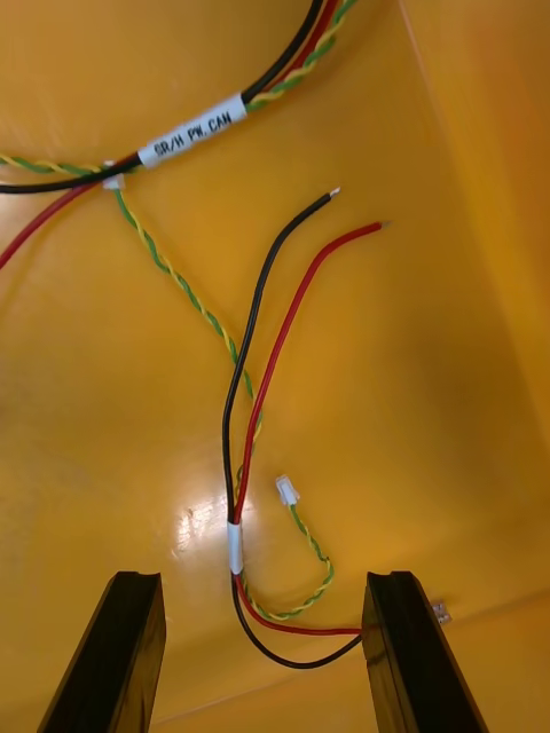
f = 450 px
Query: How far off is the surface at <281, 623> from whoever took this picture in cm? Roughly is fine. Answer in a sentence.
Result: It's about 17 cm away.
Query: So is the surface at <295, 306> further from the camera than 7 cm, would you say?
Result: Yes
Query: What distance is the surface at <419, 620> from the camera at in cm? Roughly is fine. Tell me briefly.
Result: About 9 cm from the camera.
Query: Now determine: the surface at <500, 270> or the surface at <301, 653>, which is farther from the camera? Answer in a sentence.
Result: The surface at <301, 653> is deeper.
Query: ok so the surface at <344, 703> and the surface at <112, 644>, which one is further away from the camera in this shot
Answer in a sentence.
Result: The surface at <344, 703> is further.
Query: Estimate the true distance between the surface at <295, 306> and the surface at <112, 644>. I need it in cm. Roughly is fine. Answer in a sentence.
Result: My estimate is 8 cm.
